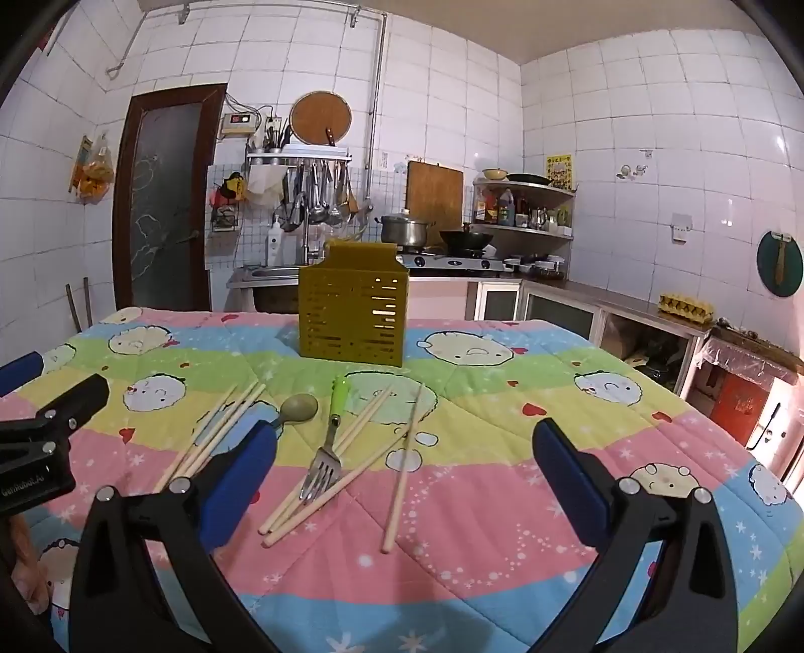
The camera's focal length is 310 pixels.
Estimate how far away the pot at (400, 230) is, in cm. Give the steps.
Actual span: about 26.3 cm
Edges: (377, 222), (426, 232)
Span in pixels = sqrt((426 - 377)^2 + (232 - 222)^2) = 50 px
Depth = focal length * actual span / span in pixels = 310 * 26.3 / 50 = 163.1 cm
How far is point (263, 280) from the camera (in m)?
1.11
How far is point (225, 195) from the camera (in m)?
1.25
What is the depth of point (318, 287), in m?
0.41
